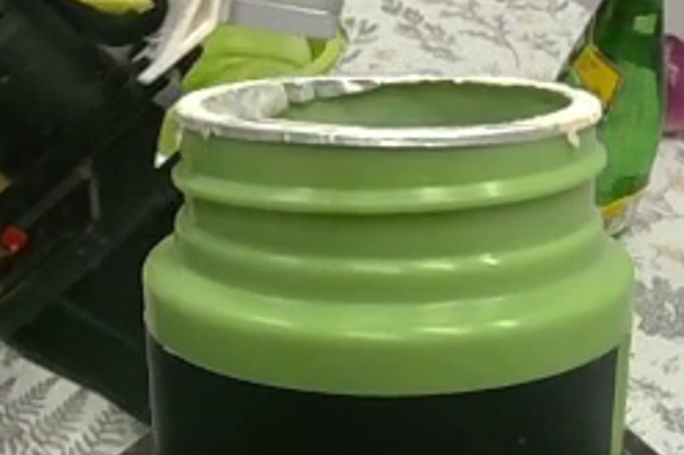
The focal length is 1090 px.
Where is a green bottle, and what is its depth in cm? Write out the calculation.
Position in the image: (619, 53)
Endpoints: (566, 71), (663, 77)
Span in the image = sqrt((663 - 566)^2 + (77 - 71)^2) = 97 px
Real span ≈ 5.1 cm
Depth = focal length * real span / span in the image = 1090 * 5.1 / 97 = 57.3 cm
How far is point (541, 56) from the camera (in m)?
0.811
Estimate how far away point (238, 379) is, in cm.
9.3
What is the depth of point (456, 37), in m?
0.819
